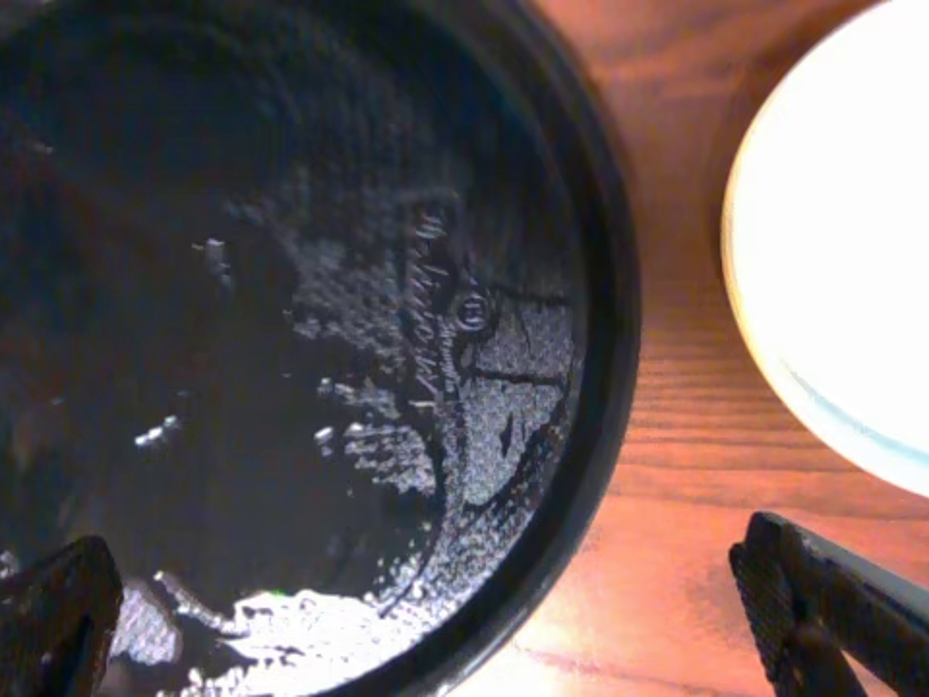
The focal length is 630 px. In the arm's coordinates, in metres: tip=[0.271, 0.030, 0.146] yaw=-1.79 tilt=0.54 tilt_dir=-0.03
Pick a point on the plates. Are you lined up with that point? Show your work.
Plates: pixel (900, 213)
Where the gripper would land: (455, 475)
Offset right in the image ≈ 0.168 m
Offset up in the image ≈ 0.101 m
Image right, in the arm's axes = (cos(yaw), sin(yaw)) = (cos(-1.79), sin(-1.79)) = (-0.217, -0.976)
Image up, in the arm's axes = (-sin(yaw), cos(yaw)) = (0.976, -0.217)
Move = offset right * image right + offset up * image up = 0.168 * (-0.217, -0.976) + 0.101 * (0.976, -0.217) = (0.062, -0.186) m
New position = tip + move = (0.271, 0.030) + (0.062, -0.186) = (0.333, -0.156) m
Length of the move = sqrt(0.062^2 + (-0.186)^2) = 0.196 m
Lined up (within 0.02 m)? 0.196 >= 0.02, so no
